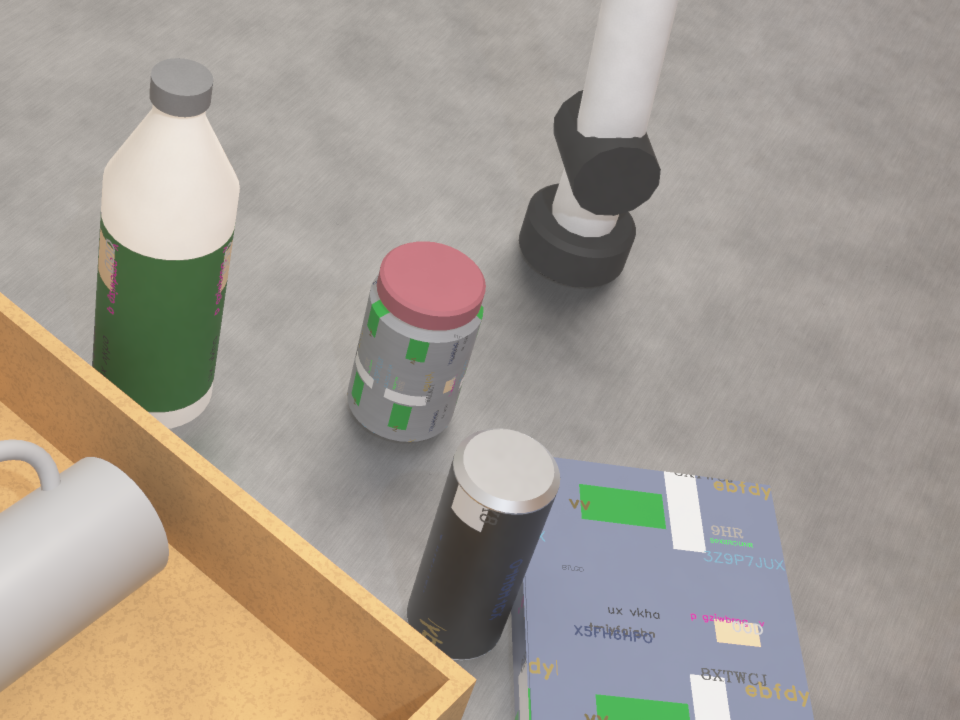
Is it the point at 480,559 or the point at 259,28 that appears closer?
the point at 480,559

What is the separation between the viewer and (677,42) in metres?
1.300

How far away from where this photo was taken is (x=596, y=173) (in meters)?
0.992

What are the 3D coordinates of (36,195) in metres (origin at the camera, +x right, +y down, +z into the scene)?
(-0.285, -0.106, 1.010)

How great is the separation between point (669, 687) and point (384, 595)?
0.160 m

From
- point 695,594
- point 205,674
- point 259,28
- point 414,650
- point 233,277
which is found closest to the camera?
point 414,650

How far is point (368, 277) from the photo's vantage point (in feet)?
3.359

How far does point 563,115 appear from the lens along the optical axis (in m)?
1.021

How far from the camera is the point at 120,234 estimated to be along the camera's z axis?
31.53 inches

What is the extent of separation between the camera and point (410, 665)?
29.54 inches

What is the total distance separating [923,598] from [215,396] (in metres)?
0.437

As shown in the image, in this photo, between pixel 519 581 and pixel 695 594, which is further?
pixel 695 594

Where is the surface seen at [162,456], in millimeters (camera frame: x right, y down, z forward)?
(-162, 49, 801)

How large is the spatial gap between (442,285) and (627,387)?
0.187 meters

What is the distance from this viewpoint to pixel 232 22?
1186 millimetres

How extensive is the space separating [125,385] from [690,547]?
0.329 metres

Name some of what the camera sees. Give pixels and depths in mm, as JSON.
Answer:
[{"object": "can", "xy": [482, 540], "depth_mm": 757}]

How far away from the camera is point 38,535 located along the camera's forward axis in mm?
743
